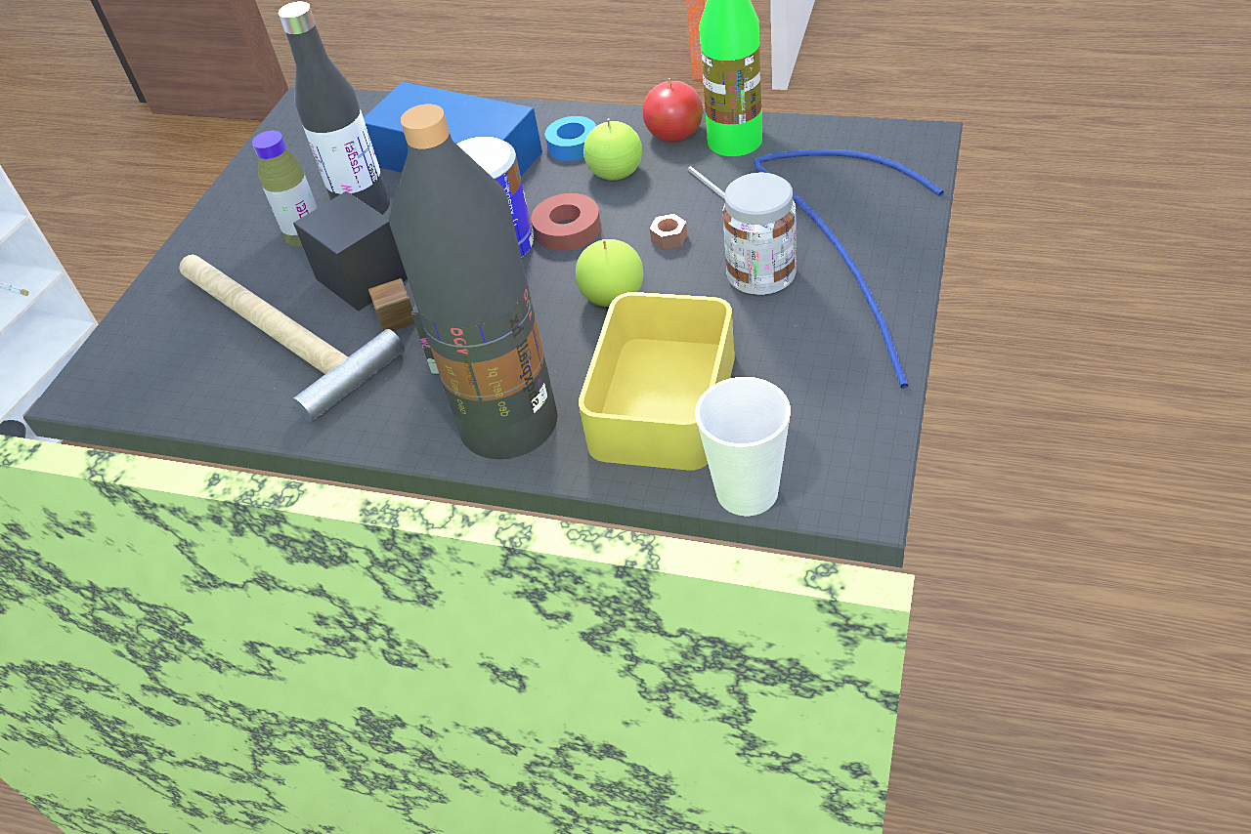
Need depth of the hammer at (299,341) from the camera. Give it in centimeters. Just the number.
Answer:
107.7
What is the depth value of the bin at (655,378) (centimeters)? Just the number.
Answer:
102.1
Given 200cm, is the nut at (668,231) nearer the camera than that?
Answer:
yes
